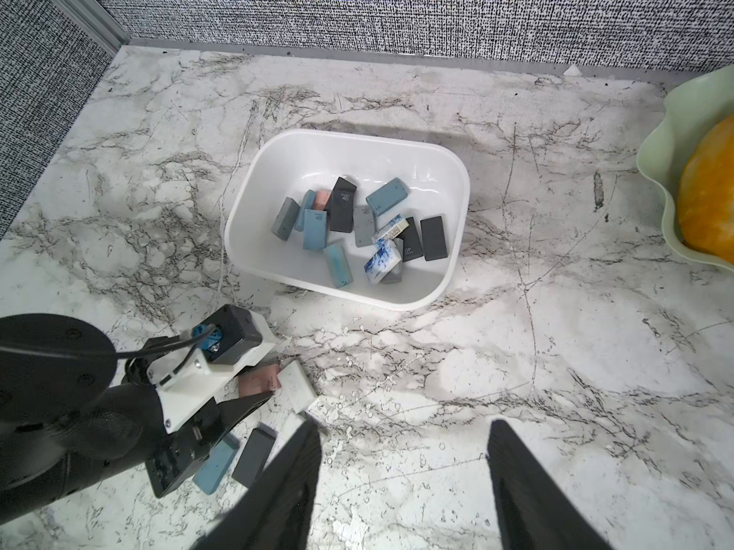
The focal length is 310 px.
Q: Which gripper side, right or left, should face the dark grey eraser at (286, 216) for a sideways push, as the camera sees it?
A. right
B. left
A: B
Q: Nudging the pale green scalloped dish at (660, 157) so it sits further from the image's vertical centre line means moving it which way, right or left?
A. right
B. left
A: A
